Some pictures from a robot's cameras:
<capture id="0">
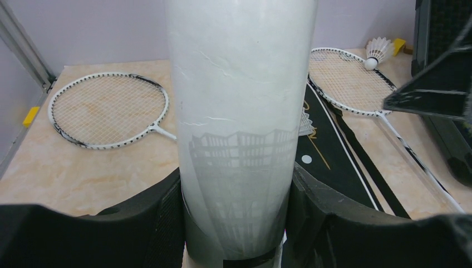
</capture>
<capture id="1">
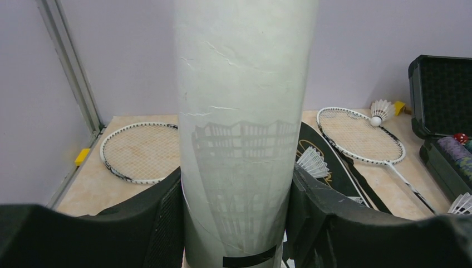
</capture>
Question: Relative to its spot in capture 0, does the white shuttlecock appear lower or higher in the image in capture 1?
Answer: lower

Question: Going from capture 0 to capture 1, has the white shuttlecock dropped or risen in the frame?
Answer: dropped

